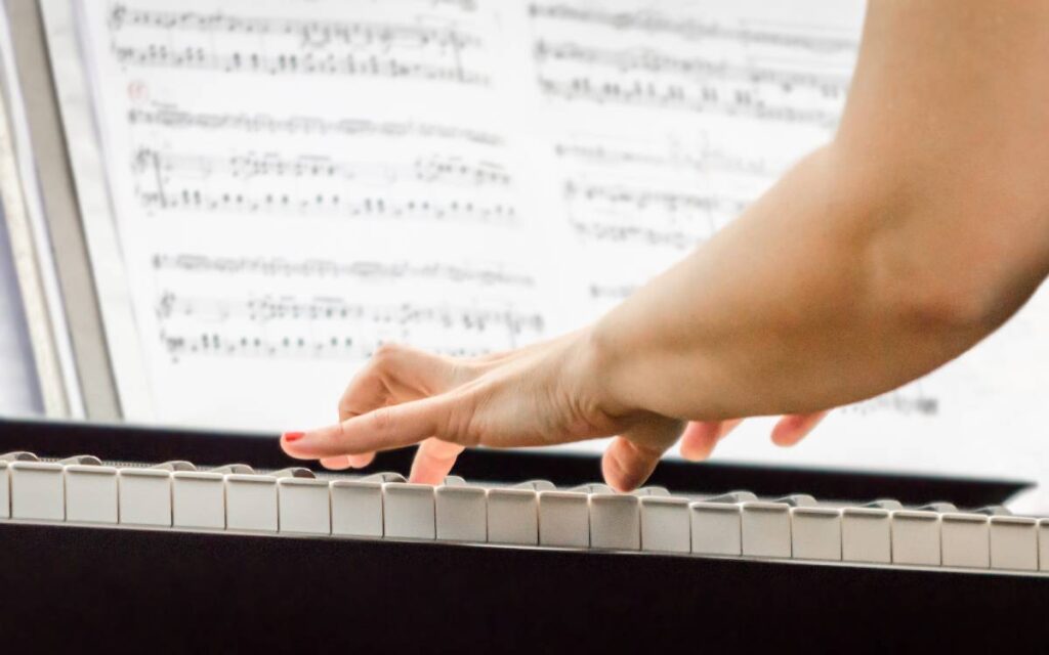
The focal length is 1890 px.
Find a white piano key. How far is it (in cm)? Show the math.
Position in the image: (360, 505)
Edges: (339, 533), (383, 473)
Apparent size = sqrt((383 - 339)**2 + (533 - 473)**2) = 74 px
True size ~ 3.4 cm
Distance = focal length * true size / apparent size = 1890 * 3.4 / 74 = 86.8 cm
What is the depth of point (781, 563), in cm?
87.8
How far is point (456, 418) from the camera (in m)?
0.885
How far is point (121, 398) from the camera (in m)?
1.267
